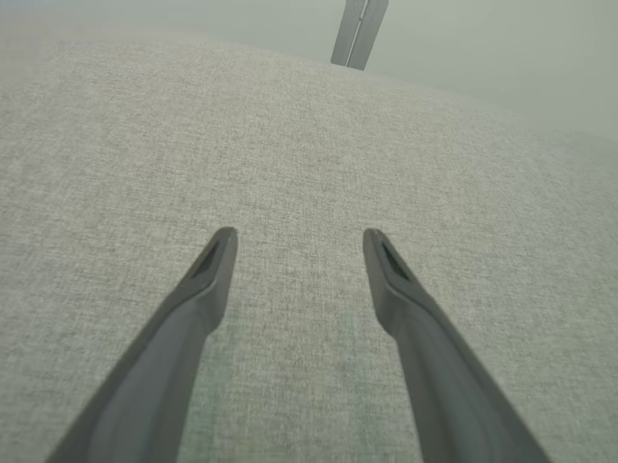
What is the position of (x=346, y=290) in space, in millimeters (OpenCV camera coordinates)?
(17, 27, 145)

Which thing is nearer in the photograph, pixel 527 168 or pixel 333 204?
pixel 333 204

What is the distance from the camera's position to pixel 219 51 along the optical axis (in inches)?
11.24

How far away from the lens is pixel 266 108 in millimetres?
227

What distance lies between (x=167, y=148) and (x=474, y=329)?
0.610ft

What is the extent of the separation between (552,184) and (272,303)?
0.812 ft

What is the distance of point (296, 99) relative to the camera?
246 mm

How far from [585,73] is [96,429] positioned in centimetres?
92.4

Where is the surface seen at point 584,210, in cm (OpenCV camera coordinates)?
(20.5, -1.6, 23.7)

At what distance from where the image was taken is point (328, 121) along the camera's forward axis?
0.767 ft

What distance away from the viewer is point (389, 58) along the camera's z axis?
0.629 meters

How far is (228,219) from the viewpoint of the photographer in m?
0.154

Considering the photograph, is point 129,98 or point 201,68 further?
point 201,68

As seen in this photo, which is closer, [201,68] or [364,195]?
[364,195]

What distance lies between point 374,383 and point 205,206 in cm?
11.0

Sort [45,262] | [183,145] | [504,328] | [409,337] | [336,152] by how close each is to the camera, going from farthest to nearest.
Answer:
[336,152], [183,145], [504,328], [45,262], [409,337]

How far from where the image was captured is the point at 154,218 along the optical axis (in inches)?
5.68

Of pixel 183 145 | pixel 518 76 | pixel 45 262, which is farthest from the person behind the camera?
pixel 518 76

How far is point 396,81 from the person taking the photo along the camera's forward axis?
338 mm

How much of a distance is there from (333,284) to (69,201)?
12.9cm

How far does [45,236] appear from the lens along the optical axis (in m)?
0.126

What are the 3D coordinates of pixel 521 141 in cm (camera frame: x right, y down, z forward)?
(19.9, -8.5, 29.6)

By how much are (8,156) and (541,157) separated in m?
0.387
